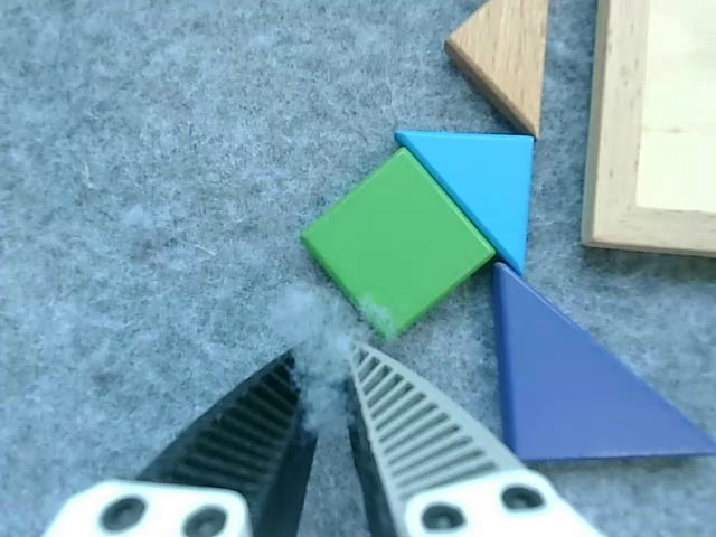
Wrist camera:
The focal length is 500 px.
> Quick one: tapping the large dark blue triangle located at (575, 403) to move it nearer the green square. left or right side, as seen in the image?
right
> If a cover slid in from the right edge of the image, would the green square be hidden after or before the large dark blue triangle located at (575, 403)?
after
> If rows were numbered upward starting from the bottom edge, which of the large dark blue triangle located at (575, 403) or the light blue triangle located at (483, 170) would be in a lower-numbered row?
the large dark blue triangle
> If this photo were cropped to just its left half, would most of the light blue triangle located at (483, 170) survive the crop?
no
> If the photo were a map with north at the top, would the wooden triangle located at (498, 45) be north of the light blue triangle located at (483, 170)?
yes
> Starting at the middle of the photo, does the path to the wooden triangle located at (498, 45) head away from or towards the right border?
towards
